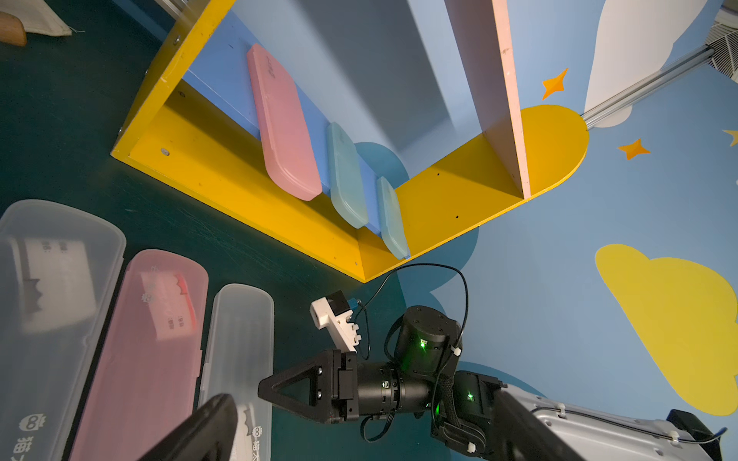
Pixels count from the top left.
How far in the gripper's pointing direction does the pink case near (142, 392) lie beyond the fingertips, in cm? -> ~8.5 cm
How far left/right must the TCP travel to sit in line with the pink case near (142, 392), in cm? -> left: 19.2 cm
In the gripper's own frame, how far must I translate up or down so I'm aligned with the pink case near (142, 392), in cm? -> down: 11.4 cm
